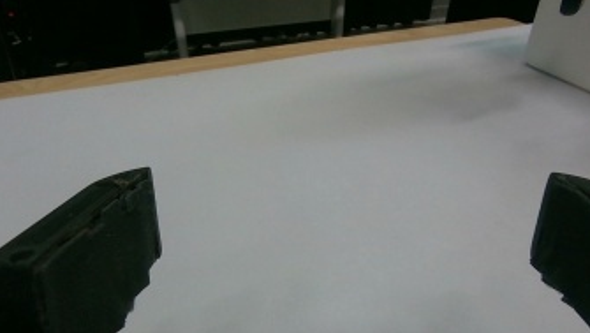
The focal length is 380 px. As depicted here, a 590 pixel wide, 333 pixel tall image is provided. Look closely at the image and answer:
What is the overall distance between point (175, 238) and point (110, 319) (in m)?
0.15

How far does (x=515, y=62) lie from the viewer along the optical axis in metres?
0.45

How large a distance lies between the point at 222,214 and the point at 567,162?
26.2 centimetres

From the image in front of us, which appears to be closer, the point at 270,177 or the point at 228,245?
the point at 228,245

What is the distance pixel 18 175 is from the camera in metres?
0.27

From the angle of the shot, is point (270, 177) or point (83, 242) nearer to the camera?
point (83, 242)

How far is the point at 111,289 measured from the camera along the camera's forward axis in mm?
73

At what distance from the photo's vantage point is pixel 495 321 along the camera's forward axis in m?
0.18

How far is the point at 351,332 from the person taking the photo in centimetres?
17.6

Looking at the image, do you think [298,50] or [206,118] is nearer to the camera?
[206,118]

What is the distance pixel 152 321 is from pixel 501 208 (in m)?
0.22

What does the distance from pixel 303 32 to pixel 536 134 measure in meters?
1.93

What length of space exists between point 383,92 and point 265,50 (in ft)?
0.69

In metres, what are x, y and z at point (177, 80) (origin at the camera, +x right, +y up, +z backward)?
(-0.121, 0.088, -0.398)

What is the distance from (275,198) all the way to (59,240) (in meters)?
0.19

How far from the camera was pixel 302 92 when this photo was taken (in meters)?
0.38

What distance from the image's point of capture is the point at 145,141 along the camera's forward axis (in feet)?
1.00

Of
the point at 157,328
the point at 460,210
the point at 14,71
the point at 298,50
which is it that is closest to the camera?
the point at 157,328

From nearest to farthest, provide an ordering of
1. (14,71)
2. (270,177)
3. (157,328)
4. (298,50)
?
1. (157,328)
2. (270,177)
3. (298,50)
4. (14,71)

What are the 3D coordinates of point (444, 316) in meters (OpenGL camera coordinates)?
(0.073, -0.073, -0.182)

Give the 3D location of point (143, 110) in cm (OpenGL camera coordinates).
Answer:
(-13.4, 5.0, -34.6)

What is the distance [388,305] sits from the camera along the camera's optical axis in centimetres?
18.7

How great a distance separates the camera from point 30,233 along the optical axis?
0.208ft
